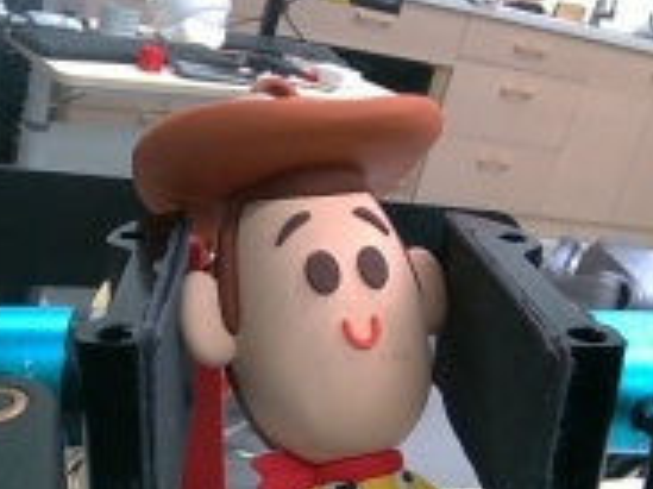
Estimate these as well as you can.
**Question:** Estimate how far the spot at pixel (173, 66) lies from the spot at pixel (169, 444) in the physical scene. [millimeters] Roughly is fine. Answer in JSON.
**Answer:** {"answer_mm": 1377}

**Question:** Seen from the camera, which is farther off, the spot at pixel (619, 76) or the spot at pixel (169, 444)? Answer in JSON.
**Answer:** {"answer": "spot at pixel (619, 76)"}

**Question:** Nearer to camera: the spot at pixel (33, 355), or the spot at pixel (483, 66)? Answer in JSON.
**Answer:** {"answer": "spot at pixel (33, 355)"}

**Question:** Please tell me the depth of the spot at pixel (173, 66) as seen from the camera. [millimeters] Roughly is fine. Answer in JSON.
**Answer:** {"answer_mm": 1389}

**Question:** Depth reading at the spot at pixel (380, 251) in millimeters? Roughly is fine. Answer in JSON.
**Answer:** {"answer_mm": 98}

